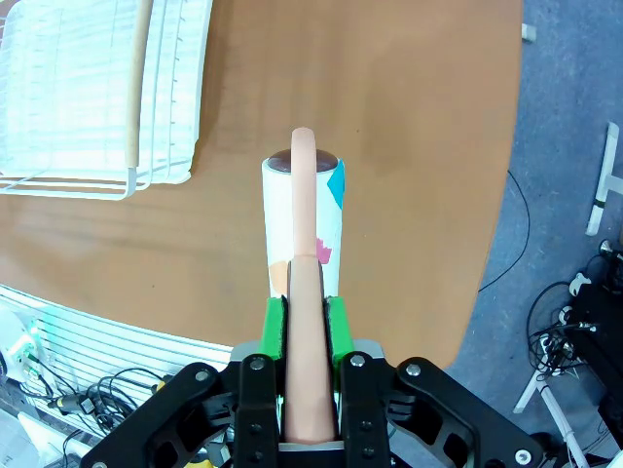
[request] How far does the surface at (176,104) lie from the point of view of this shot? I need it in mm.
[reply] ~406 millimeters.
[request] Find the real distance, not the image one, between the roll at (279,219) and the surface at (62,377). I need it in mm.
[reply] ~924 millimeters.
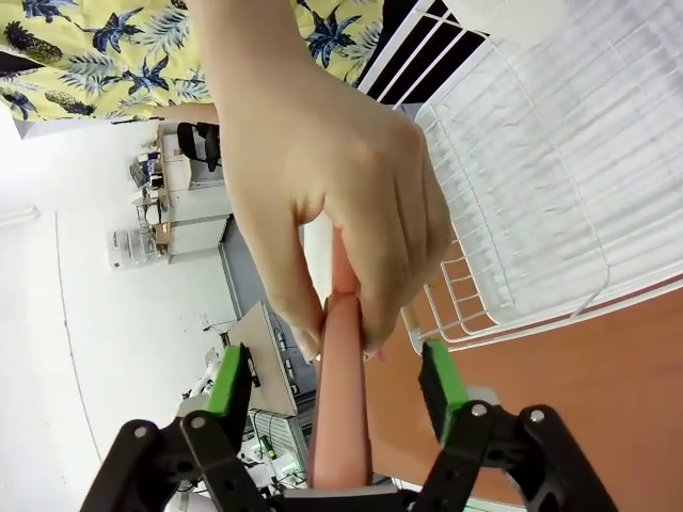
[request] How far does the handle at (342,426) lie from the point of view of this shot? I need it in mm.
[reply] ~116 millimeters.
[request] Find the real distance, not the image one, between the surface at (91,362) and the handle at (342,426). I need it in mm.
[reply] ~4984 millimeters.
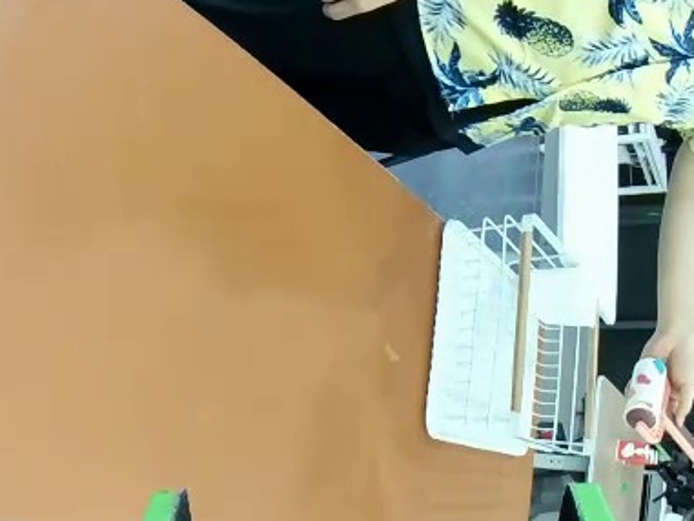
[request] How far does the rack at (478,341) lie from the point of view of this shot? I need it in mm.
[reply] ~1018 millimeters.
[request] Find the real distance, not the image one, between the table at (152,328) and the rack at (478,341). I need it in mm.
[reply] ~640 millimeters.
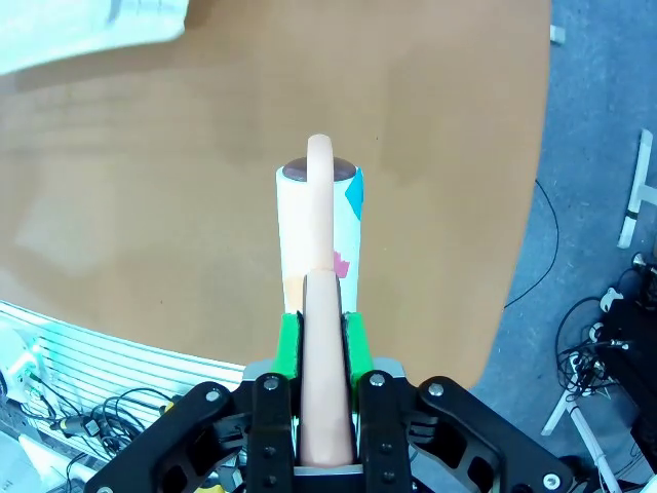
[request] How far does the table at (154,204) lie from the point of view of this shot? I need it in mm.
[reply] ~448 millimeters.
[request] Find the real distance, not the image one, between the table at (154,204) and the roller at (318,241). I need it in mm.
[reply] ~350 millimeters.
